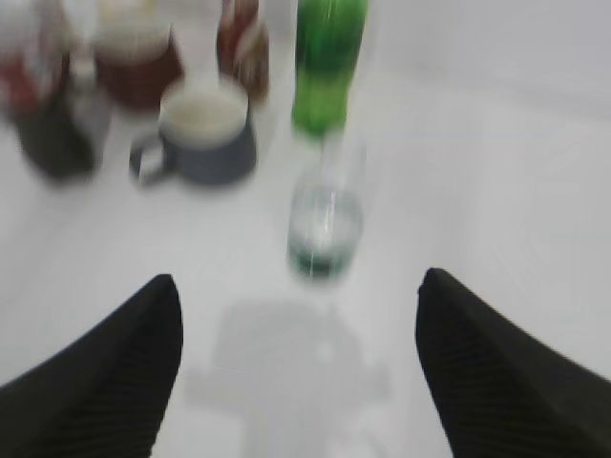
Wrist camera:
From where this photo was taken, how far away is the point at <537, 282> (cm)? Roughly is fine.

43

What depth would a depth sensor at the camera report for the point at <528, 30> (cm)? Roughly is fine.

52

How far off is the point at <167, 156> from whoever took this picture (cm)? Roughly is fine.

46

Using depth, how far is the point at <139, 164> from the point at <167, 156> (cm)? Roughly is fine.

3

Out of the point at <119, 228> and the point at <190, 379>, which one is the farther away?

point at <119, 228>

is the point at <139, 164> closer than 20 centimeters to the camera

no

